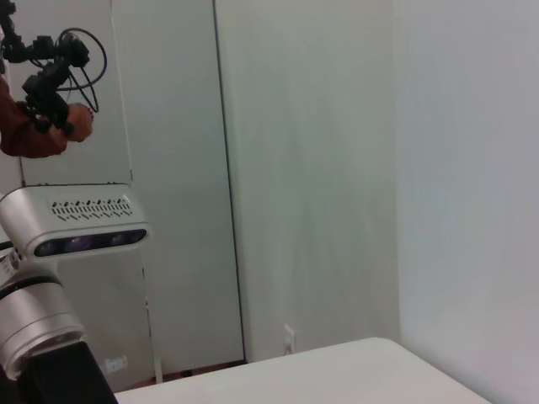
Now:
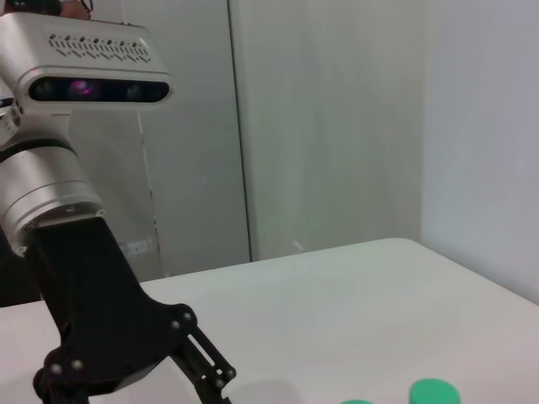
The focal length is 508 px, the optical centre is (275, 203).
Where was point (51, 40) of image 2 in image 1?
[54, 208]
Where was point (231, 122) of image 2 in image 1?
[224, 205]
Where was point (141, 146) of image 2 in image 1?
hidden
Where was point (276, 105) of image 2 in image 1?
[266, 191]
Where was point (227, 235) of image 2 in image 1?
[219, 316]
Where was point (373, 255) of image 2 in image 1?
[352, 352]
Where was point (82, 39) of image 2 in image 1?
[77, 203]
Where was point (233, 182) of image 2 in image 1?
[226, 263]
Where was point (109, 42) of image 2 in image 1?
[98, 202]
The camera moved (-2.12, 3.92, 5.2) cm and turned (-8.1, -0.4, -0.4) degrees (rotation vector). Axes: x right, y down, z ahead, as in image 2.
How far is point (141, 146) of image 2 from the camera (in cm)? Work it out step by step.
In image 1: hidden, so can't triangulate
Estimated depth ≈ 212.6 cm
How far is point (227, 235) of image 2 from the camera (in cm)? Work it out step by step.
In image 1: (219, 316)
Lens distortion: small
With the camera's turn undone = (219, 316) rotated by (8.1, 0.4, 0.4) degrees = (223, 242)
Shift in y = 242 - 235 = 7 px, too small to triangulate
Estimated depth ≈ 235.6 cm
